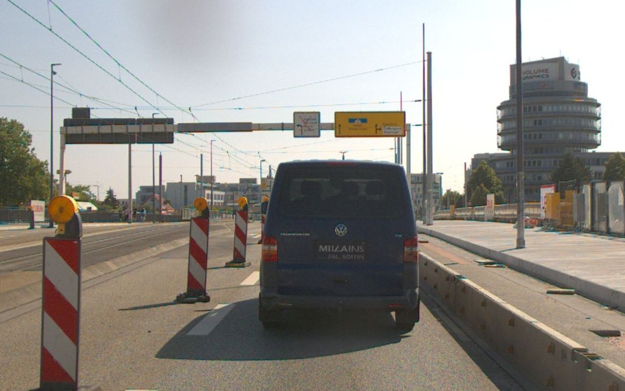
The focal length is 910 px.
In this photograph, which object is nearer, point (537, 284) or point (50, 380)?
point (50, 380)

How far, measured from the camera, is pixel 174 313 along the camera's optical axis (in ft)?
39.1

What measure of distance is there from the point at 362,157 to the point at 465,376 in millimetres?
3049

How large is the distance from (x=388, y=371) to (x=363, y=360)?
552mm

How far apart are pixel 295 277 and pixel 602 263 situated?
10.8 metres

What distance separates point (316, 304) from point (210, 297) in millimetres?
4137

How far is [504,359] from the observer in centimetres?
863

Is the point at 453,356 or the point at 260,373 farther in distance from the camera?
the point at 453,356

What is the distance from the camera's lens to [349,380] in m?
7.70

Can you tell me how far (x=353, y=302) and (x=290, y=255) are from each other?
2.77 feet

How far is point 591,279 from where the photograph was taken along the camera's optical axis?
1563cm

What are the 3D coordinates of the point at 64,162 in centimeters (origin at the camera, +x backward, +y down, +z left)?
(-7565, -257, 2044)

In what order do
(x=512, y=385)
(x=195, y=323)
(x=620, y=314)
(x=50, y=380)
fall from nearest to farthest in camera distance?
(x=50, y=380) → (x=512, y=385) → (x=195, y=323) → (x=620, y=314)

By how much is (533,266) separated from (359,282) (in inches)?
439

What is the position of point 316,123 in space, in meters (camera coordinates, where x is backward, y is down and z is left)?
(-74.27, -5.62, -0.35)

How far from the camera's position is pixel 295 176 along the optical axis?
996 centimetres

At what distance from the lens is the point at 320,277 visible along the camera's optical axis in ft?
32.1

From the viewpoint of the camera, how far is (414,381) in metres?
7.68

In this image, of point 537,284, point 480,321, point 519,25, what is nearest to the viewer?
point 480,321

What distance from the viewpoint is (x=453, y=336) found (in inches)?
398

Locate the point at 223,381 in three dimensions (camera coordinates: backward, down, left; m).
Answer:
(-7.62, 1.48, 0.74)

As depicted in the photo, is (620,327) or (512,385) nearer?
(512,385)

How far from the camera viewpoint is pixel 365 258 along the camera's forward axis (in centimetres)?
974
